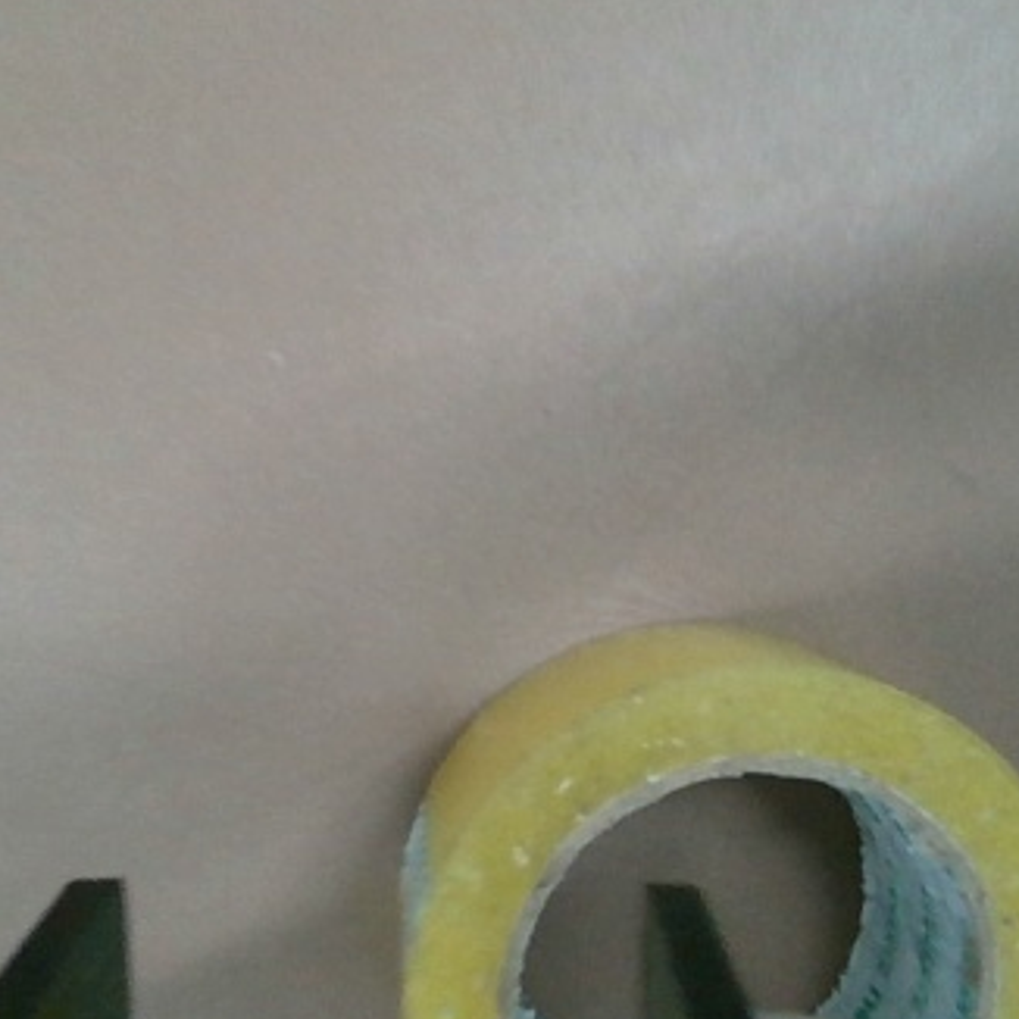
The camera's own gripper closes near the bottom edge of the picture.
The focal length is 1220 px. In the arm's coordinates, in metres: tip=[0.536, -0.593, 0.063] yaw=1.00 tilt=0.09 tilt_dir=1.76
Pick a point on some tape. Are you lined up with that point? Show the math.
Tape: at (964, 979)
Where the gripper would land: (381, 839)
Offset right in the picture ≈ 0.096 m
Offset up in the picture ≈ -0.016 m
Picture right, in the arm's axes = (cos(yaw), sin(yaw)) = (cos(1.00), sin(1.00)) = (0.540, 0.841)
Picture up, in the arm's axes = (-sin(yaw), cos(yaw)) = (-0.841, 0.540)
Move = offset right · picture right + offset up · picture up = 0.096 · (0.540, 0.841) + (-0.016) · (-0.841, 0.540) = (0.065, 0.072) m
Target = tip + move = (0.536, -0.593) + (0.065, 0.072) = (0.601, -0.521) m
Length of the move = √(0.065² + 0.072²) = 0.097 m
Lined up (within 0.02 m)? 0.097 ≥ 0.02, so no
